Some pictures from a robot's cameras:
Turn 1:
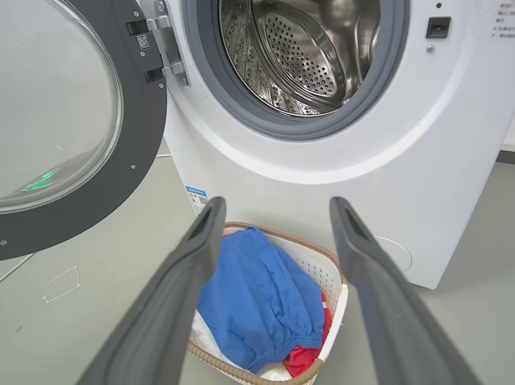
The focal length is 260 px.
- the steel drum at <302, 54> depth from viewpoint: 733 millimeters.
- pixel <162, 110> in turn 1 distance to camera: 494 millimeters.
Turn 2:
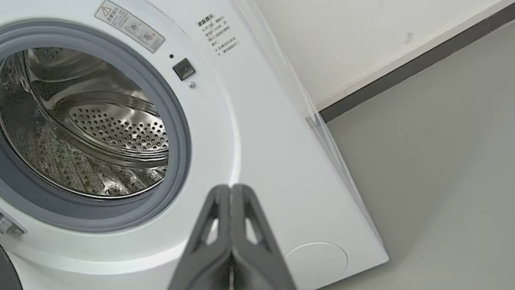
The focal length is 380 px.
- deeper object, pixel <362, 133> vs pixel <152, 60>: Pixel <362, 133>.
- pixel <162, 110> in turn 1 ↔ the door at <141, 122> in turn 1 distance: 46 millimeters.
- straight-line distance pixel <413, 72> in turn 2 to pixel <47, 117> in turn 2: 991 millimeters.
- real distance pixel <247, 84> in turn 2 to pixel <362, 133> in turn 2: 633 millimeters.
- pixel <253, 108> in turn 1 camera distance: 498 millimeters.
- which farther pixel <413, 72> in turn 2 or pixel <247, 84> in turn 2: Pixel <413, 72> in turn 2.
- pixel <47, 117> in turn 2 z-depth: 899 millimeters.
